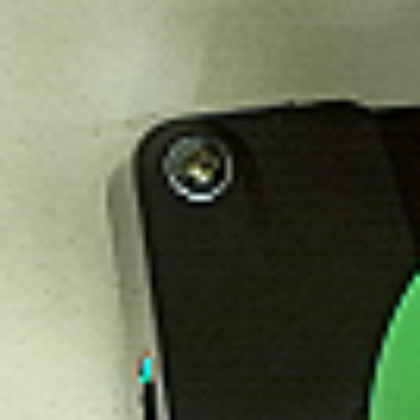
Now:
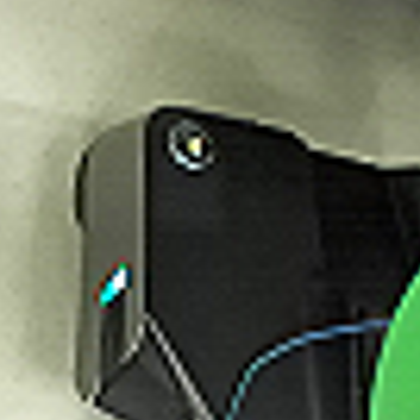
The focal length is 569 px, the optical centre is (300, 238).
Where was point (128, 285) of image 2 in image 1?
[153, 376]
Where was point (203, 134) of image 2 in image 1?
[215, 146]
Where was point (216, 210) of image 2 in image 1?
[250, 245]
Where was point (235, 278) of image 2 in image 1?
[291, 338]
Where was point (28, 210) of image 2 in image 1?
[89, 263]
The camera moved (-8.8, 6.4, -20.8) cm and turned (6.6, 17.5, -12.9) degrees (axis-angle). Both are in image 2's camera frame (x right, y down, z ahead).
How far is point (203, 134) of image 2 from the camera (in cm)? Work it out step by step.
Match in image 1: (215, 146)
Lens distortion: small
With the camera's turn undone = (215, 146) rotated by (-6.6, -17.5, 12.9) degrees = (45, 168)
Disparity in x = 45 - 203 = -158 px
Pixels from centre = 45 - 300 = -255 px
Depth = (focal length * move right - pixels from centre * move ahead) / disparity = (569 * (-8.8) - (-255) * (-20.8)) / (-158) = (-5007.2 - 5304) / (-158) = -10311.2 / (-158) = 65.3 cm
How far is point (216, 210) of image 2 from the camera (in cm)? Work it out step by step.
Match in image 1: (250, 245)
Lens distortion: small
With the camera's turn undone = (250, 245) rotated by (-6.6, -17.5, 12.9) degrees = (56, 281)
Disparity in x = 56 - 216 = -160 px
Pixels from centre = 56 - 300 = -244 px
Depth = (focal length * move right - pixels from centre * move ahead) / disparity = (569 * (-8.8) - (-244) * (-20.8)) / (-160) = (-5007.2 - 5075.2) / (-160) = -10082.4 / (-160) = 63.0 cm
